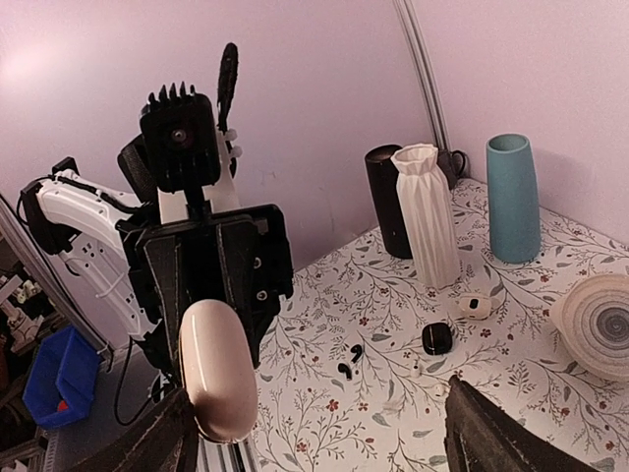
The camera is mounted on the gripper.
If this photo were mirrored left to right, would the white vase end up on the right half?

no

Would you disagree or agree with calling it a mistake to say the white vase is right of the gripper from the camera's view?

disagree

